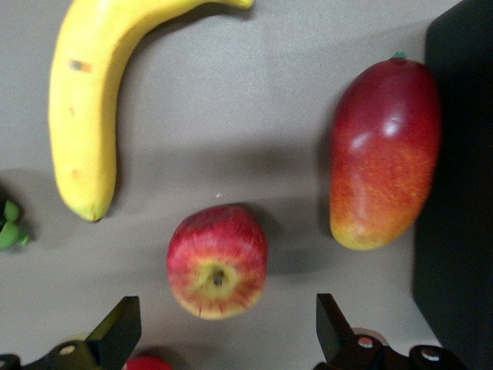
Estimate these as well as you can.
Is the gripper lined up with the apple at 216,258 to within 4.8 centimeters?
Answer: yes
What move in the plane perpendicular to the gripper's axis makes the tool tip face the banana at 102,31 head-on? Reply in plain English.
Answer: The planar move that aligns the end effector with the banana at 102,31 is 7.3 centimeters to the left and 15.0 centimeters up.
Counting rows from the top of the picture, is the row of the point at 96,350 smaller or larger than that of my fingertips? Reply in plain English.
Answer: The row number is larger for the point at 96,350.
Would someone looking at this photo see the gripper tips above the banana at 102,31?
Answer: No.
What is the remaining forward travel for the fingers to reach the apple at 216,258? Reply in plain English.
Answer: Along where the gripper points, the separation between its tips and the apple at 216,258 is 1.4 centimeters.
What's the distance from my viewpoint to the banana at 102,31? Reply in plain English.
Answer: In this image, the depth of the banana at 102,31 is roughly 16.7 centimeters.
